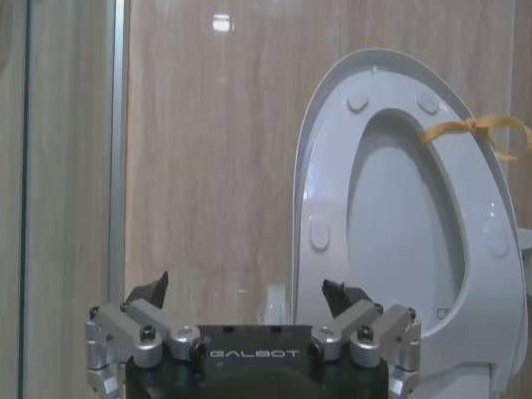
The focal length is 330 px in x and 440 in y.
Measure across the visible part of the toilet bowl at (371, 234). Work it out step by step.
Real size ≈ 35.9 cm
Opposite edges: (293, 232), (516, 238)
Size in pixels = √((516 - 293)² + (238 - 232)²) = 223 px
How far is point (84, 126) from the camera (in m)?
0.72
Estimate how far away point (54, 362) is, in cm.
65.6
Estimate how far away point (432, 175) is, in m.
0.60
